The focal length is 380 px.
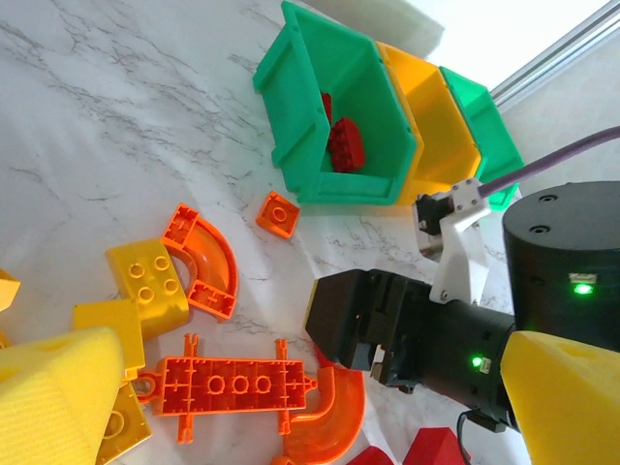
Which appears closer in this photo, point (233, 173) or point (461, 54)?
point (233, 173)

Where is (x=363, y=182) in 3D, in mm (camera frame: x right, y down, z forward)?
(52, -45, 357)

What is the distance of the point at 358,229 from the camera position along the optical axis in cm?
39.2

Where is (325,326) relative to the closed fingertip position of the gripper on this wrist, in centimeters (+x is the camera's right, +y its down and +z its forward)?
(1.0, 3.2, 14.7)

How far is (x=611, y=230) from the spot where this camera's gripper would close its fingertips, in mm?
109

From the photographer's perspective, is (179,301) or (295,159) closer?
(179,301)

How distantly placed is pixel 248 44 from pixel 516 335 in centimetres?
41.4

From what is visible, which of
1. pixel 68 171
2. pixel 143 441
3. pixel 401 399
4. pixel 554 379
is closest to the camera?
pixel 554 379

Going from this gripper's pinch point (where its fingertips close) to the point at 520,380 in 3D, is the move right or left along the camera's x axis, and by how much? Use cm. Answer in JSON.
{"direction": "right", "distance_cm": 5.0}

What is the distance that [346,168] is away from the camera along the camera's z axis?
382 mm

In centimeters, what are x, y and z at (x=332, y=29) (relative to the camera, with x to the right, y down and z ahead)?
(2.4, -20.1, 37.7)

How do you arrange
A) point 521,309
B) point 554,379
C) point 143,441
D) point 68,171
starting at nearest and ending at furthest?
point 554,379, point 521,309, point 143,441, point 68,171

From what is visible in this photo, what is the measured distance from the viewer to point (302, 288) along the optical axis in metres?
0.322

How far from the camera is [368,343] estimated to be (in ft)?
0.756

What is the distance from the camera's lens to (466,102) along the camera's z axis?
0.558 m

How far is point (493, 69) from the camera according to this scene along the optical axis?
2.388 feet

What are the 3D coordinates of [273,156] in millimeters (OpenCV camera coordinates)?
(-33, -70, 359)

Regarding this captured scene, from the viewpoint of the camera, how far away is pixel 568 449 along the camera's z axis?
2.96 inches

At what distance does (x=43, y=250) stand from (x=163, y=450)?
5.47 inches

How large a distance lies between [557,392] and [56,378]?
100mm

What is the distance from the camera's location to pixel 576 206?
0.144 m

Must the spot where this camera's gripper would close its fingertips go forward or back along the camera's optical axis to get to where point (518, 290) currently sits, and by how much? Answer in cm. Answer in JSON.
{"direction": "forward", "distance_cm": 5.4}

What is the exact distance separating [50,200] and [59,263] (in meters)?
0.043

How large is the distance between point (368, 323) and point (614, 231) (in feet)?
0.439

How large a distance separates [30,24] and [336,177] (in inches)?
10.30

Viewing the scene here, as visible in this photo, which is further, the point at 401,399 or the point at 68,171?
the point at 401,399

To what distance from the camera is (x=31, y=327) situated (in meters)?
0.208
